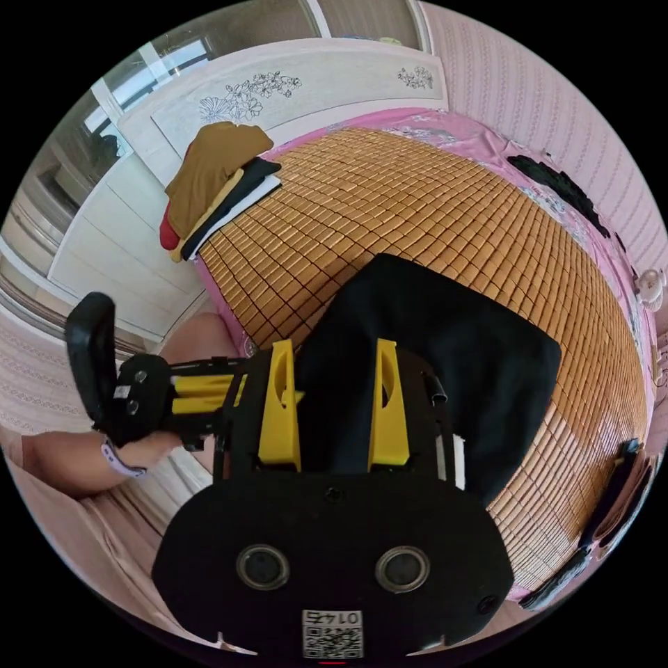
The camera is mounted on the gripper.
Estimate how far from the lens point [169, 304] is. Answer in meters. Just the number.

0.977

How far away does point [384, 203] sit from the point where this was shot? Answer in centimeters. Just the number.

36.5

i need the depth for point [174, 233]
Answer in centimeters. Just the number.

36.3

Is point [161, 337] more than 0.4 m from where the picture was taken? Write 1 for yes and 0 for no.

1

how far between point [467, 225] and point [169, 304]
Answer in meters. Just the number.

1.495

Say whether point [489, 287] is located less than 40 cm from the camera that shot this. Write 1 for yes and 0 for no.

1

